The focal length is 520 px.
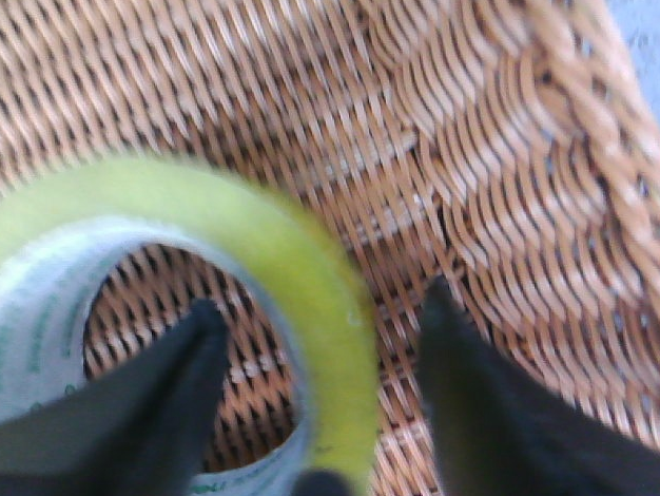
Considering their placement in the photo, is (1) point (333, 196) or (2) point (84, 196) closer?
(2) point (84, 196)

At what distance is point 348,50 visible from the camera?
0.539ft

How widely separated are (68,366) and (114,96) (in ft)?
0.287

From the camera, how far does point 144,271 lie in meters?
0.170

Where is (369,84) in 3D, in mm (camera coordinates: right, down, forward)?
(13, -52, 164)

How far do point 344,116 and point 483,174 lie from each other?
4.9cm

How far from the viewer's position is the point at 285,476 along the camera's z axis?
0.431 feet

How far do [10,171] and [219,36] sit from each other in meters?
0.085

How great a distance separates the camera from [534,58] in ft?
0.376

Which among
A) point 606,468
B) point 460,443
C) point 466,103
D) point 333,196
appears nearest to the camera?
point 606,468

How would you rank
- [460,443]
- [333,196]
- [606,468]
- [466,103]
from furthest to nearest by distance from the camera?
[333,196], [466,103], [460,443], [606,468]

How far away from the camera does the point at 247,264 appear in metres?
0.115

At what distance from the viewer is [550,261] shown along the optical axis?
13.4cm

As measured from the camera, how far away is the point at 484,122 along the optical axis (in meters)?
0.136

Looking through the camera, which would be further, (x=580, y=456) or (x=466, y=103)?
(x=466, y=103)

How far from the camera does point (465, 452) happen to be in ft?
0.324

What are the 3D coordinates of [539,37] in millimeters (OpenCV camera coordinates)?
(46, -46, 111)

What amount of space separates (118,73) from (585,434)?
168 mm

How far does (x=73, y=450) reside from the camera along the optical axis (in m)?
0.064

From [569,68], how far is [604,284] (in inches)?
1.98

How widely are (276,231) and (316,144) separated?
60 millimetres

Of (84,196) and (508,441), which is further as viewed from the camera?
(84,196)

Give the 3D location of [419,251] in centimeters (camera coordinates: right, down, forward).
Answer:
(2.8, 0.1, 16.3)
